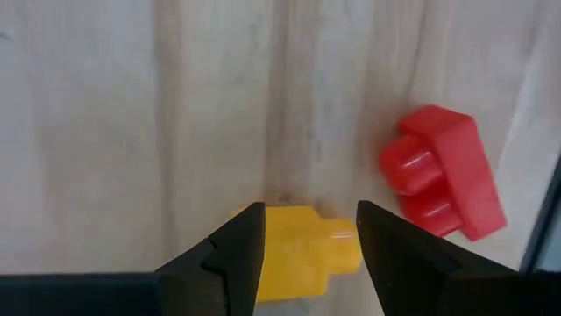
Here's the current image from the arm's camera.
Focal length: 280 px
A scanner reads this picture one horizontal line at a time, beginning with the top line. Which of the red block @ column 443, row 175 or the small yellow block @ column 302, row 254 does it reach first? the red block
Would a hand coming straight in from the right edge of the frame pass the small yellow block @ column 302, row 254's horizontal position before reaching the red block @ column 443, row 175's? no
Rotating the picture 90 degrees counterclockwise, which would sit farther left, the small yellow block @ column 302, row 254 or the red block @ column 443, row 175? the red block
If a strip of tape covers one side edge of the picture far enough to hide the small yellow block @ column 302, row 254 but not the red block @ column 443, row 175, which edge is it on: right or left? left
